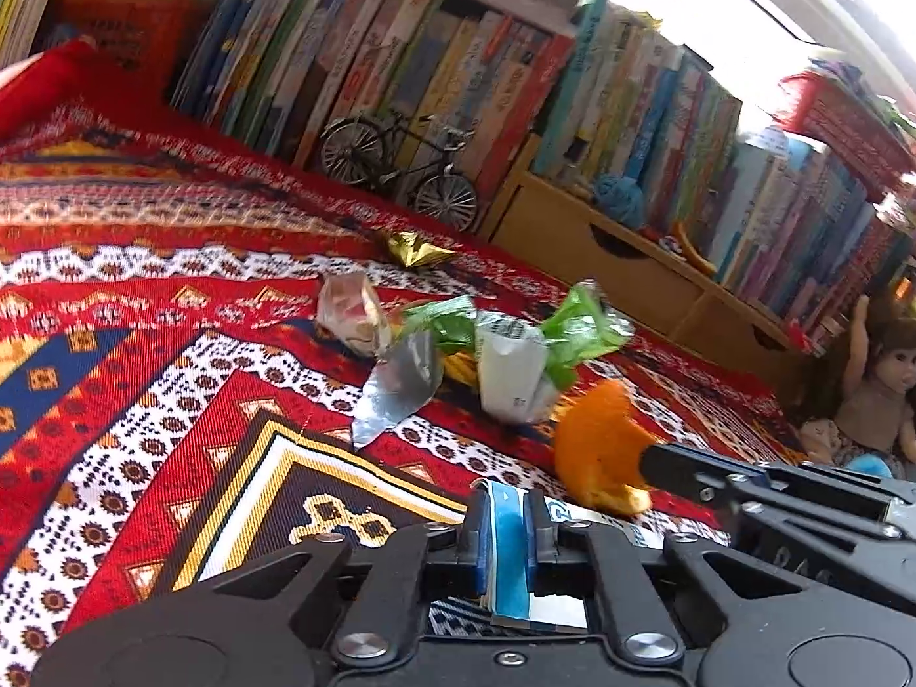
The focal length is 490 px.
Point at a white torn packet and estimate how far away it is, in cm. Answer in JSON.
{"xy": [514, 375], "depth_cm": 22.8}
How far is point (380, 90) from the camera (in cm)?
40.7
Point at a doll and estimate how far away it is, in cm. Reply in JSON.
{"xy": [891, 392], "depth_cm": 46.2}
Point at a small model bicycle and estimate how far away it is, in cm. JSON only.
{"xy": [399, 162], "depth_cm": 43.1}
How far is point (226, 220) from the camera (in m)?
0.27
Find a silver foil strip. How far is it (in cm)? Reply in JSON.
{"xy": [399, 388], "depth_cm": 21.6}
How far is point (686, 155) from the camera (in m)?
0.50
